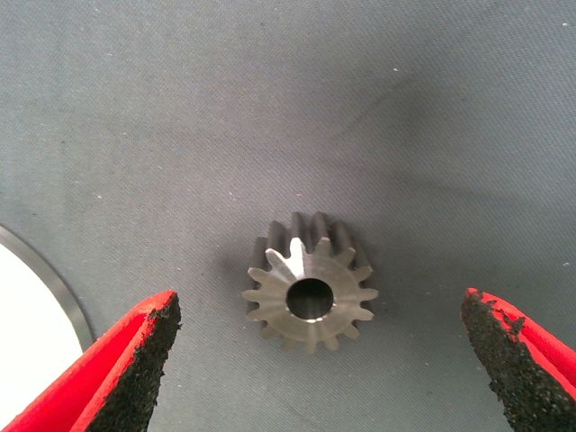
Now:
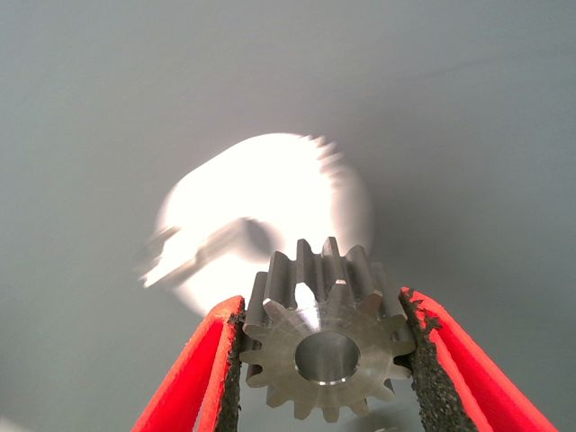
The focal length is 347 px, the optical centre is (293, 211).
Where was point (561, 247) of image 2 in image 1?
[457, 206]
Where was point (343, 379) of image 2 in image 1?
moved
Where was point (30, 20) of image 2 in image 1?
out of view
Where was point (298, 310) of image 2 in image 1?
moved
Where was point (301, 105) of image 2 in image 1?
out of view
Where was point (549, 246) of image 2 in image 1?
[435, 209]
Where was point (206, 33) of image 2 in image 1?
out of view
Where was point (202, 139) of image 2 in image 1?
out of view
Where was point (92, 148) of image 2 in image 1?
out of view
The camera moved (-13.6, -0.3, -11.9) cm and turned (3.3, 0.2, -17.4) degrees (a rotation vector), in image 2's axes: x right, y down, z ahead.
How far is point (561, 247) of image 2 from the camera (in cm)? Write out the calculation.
Match in image 1: (457, 206)
Lens distortion: small
With the camera's turn undone = (457, 206) rotated by (-3.3, -0.2, 17.4) degrees = (447, 275)
Disparity in x = 447 − 561 = -114 px
Pixels from centre = 447 − 293 = 154 px
Depth = (focal length × move right − pixels from centre × move ahead) ÷ disparity = (347 × (-13.6) − 154 × (-11.9)) ÷ (-114) = (-4719.2 − (-1832.6)) ÷ (-114) = -2886.6 ÷ (-114) = 25.3 cm
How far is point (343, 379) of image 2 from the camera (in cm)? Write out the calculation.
Match in image 1: it moved, so can't triangulate
Depth by eye ≈ 8.3 cm
